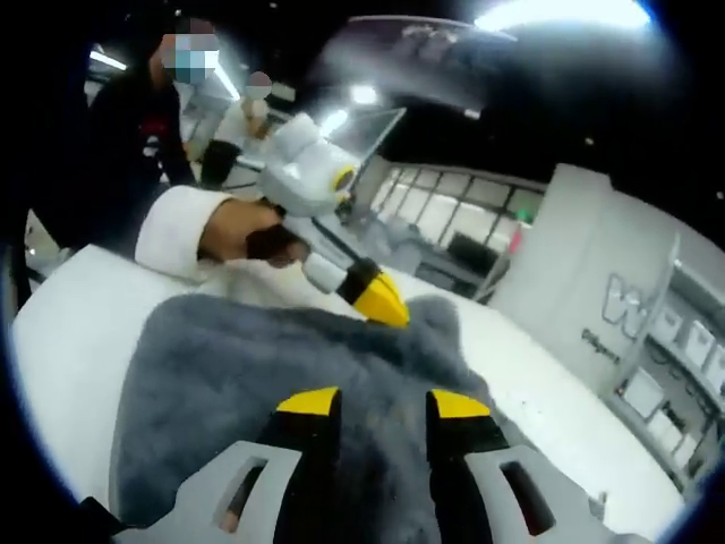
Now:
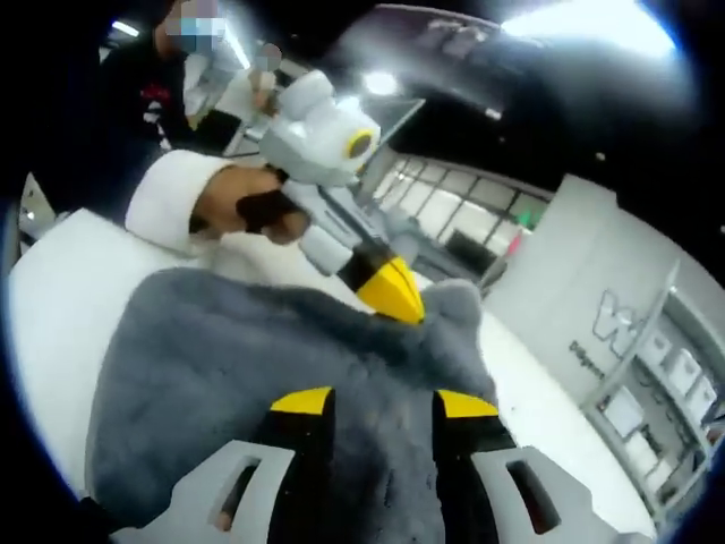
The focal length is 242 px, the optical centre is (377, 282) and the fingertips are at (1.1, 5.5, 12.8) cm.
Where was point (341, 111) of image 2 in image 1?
[327, 151]
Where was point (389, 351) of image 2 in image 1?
[387, 354]
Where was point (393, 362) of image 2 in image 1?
[392, 365]
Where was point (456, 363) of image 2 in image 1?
[444, 365]
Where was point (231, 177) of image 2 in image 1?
[234, 212]
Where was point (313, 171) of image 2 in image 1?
[306, 206]
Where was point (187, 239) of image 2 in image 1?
[195, 267]
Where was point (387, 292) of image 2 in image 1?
[379, 304]
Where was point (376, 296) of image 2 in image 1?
[369, 307]
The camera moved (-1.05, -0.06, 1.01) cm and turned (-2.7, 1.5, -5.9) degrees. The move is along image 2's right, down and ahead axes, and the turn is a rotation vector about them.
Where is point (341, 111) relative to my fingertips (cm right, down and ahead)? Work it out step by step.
In image 1: (327, 151)
Lens distortion: too large to triangulate
Estimated depth: about 13.4 cm
Right of the camera: about -2.5 cm
Down from the camera: about -11.7 cm
From the fingertips = (right, down, depth) - fingertips = (-2.5, -11.7, 13.4) - (1.1, 5.5, 12.8) = (-3.6, -17.2, 0.6) cm
If I closed now, would that point be between the fingertips? no
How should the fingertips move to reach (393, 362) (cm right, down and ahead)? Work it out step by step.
In image 1: (392, 365)
Lens distortion: small
With the camera's turn undone = (392, 365) rotated by (2.7, -1.5, 5.9) degrees = (378, 353)
Shift in x = 378 - 393 = -15 px
Pixels from centre = 378 - 377 = 1 px
Depth = (focal length * move right - pixels from centre * move ahead) / shift = (242 * (-1.05) - 1 * 1.01) / (-15) = (-254.1 - 1.01) / (-15) = -255.11 / (-15) = 17.0 cm
Right of the camera: about 1.2 cm
Down from the camera: about 5.8 cm
From the fingertips = (right, down, depth) - fingertips = (1.2, 5.8, 17.0) - (1.1, 5.5, 12.8) = (0.1, 0.3, 4.2) cm
If I closed now, would that point be between the fingertips? no
